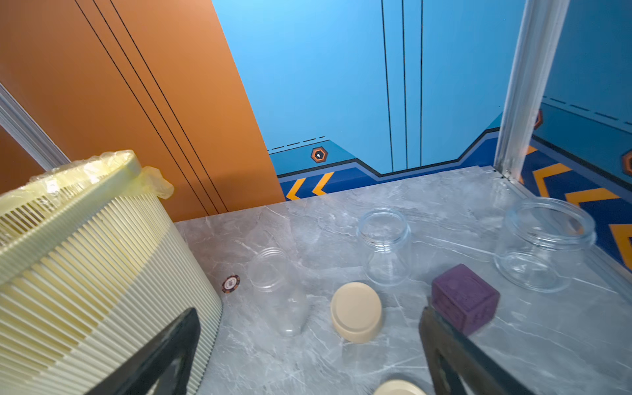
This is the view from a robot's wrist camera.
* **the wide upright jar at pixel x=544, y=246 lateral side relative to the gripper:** Right.
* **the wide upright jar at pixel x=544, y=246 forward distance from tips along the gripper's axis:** 0.162 m.
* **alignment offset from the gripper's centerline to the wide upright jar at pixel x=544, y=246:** Right: 0.296 m, down: 0.094 m.
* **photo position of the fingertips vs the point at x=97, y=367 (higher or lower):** Higher.
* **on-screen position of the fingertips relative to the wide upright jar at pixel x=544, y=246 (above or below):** Below.
